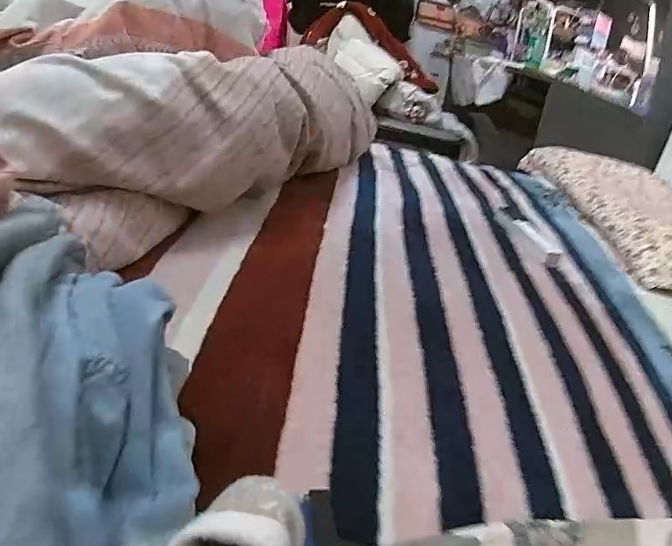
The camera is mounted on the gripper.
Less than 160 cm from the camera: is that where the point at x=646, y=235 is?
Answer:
yes
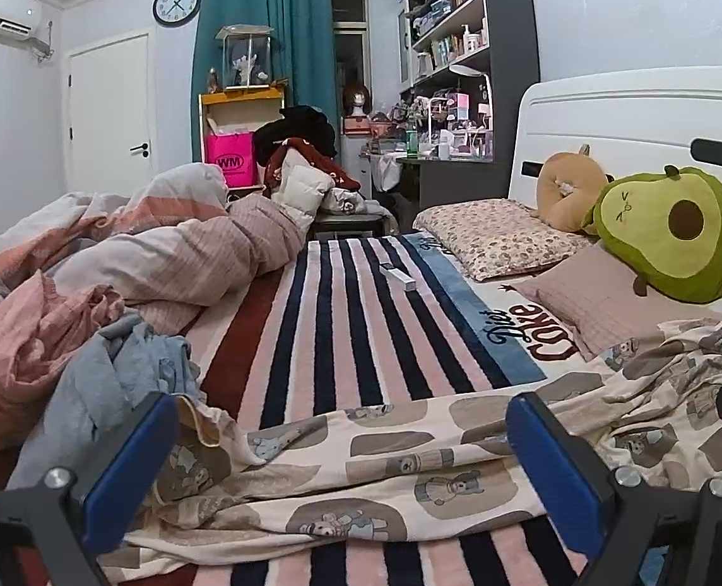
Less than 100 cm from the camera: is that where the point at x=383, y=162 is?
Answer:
no
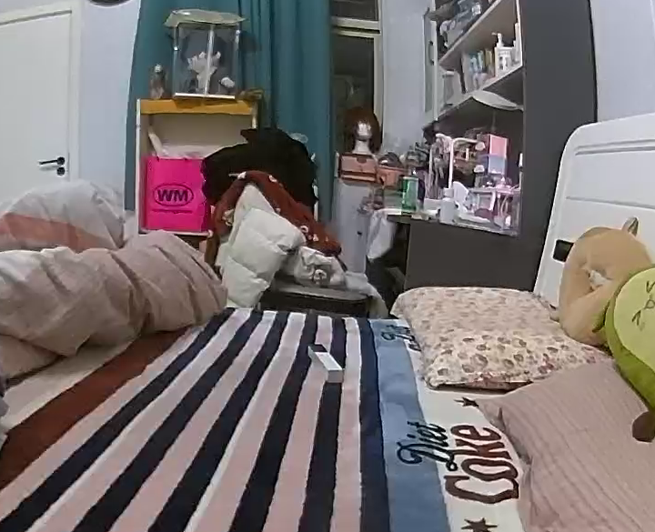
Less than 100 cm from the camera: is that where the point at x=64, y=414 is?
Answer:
yes
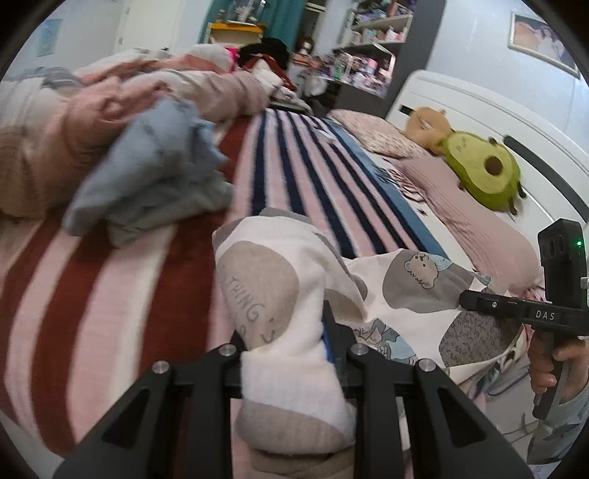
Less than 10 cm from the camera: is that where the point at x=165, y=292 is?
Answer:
no
